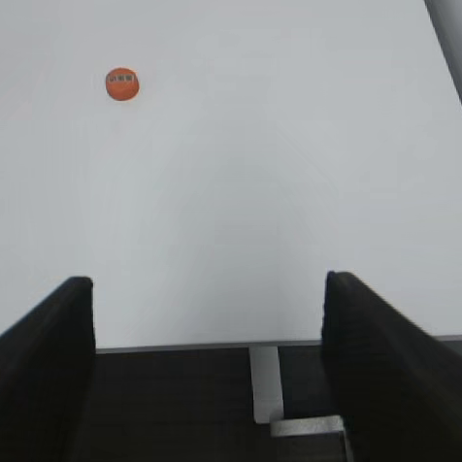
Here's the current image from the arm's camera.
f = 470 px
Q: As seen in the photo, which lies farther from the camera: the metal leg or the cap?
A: I think the metal leg.
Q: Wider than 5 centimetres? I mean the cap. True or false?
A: False
